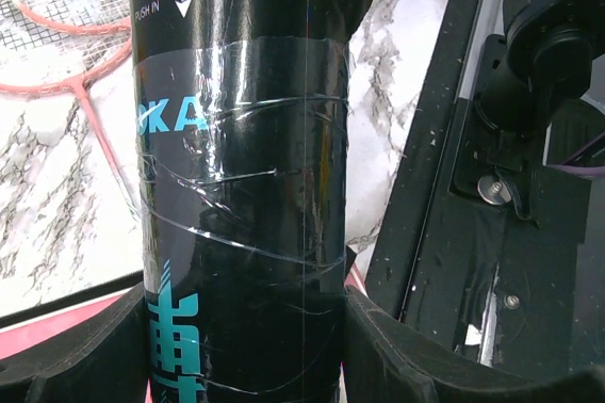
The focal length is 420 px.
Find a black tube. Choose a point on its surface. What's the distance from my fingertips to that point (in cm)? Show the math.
Where the fingertips would meet: pixel (249, 295), depth ≈ 14.9 cm
Black tube: pixel (241, 75), depth ≈ 9.5 cm
Forward = object depth − fingertip depth = 9.5 − 14.9 = -5.4 cm
Right of the fingertips ≈ 0.0 cm
Down from the fingertips ≈ -5.7 cm
Total distance = √(forward² + right² + down²) = √((-5.4)² + 0.0² + (-5.7)²) = 7.9 cm
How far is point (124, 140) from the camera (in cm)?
38.7
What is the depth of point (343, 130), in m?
0.112
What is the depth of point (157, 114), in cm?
10.2
